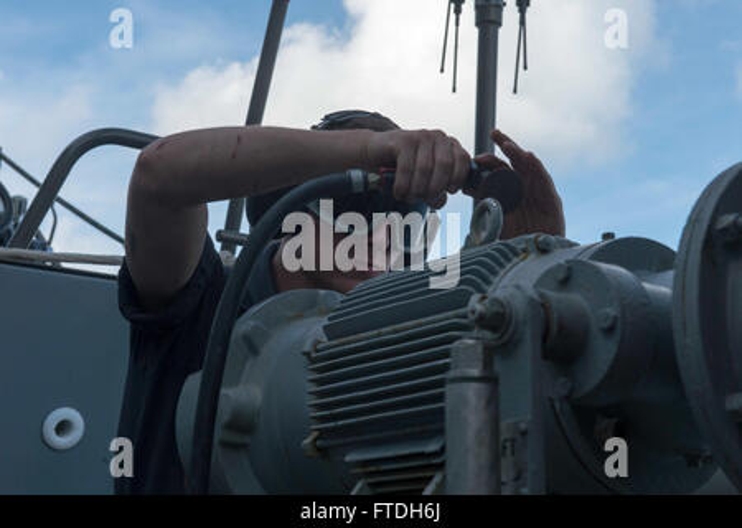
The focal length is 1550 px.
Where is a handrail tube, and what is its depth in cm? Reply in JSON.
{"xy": [65, 170], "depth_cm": 287.0}
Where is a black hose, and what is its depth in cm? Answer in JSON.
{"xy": [231, 315], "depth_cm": 187.8}
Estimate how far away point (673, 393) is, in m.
1.566
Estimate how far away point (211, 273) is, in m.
2.282
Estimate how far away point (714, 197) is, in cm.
154.6
